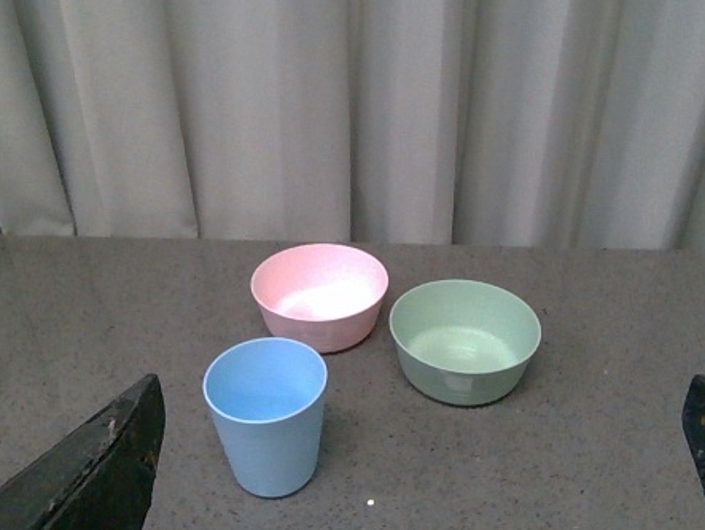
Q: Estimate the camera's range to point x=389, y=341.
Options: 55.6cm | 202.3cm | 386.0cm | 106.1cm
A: 55.6cm
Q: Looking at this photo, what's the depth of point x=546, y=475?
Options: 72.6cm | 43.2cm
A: 43.2cm
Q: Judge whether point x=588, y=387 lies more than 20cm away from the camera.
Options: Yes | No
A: Yes
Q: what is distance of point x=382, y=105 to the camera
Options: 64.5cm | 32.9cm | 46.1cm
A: 64.5cm
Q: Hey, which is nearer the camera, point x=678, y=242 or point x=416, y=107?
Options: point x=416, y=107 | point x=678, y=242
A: point x=416, y=107
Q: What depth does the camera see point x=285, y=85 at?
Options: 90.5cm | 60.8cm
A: 60.8cm
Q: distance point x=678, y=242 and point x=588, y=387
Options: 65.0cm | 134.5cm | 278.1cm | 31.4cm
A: 31.4cm
